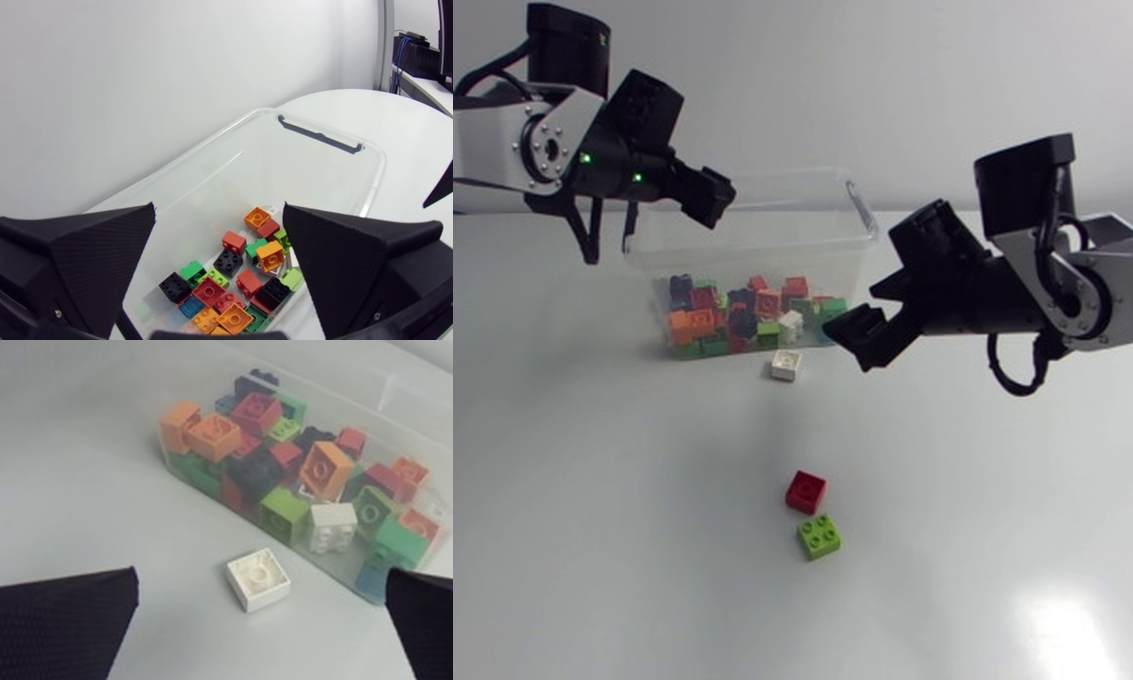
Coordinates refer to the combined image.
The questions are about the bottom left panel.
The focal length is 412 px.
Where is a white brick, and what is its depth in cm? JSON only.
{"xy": [256, 583], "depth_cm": 26.2}
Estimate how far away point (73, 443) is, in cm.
38.4
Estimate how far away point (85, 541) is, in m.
0.300
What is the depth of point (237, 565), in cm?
27.2
